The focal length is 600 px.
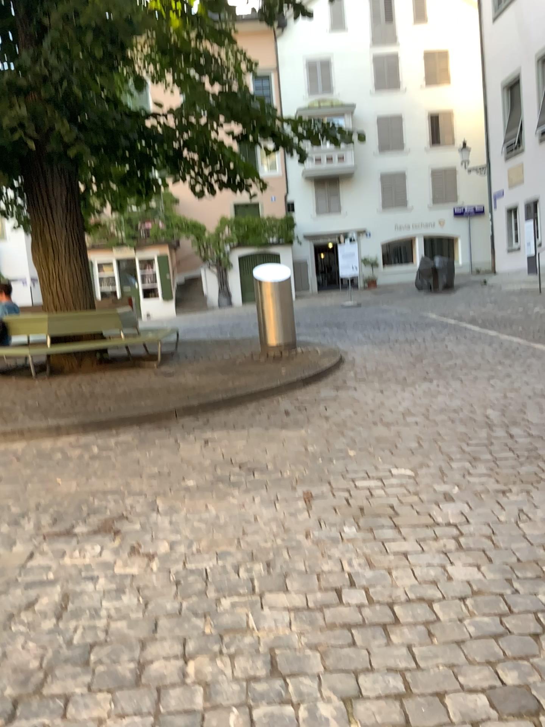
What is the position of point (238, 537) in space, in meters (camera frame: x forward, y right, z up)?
(2.78, -0.15, -0.83)

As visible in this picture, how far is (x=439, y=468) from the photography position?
3.54 meters

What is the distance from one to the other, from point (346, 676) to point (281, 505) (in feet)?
4.13

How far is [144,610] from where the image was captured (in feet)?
7.34

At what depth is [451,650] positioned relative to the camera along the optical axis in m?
1.98

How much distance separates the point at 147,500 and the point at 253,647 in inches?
53.5

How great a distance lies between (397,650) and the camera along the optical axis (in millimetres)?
1982

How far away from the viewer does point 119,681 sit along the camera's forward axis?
188 cm

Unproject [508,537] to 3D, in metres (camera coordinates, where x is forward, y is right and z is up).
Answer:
(2.71, 1.06, -0.81)

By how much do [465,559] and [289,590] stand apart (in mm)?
764

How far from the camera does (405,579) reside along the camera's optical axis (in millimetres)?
2387

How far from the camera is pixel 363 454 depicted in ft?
12.5

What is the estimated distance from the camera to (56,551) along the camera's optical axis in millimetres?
2715

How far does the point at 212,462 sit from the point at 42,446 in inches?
51.1

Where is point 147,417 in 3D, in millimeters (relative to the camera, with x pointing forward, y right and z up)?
(4730, -967, -484)

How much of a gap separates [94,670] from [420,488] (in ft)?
6.33

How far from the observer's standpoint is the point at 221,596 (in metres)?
2.31
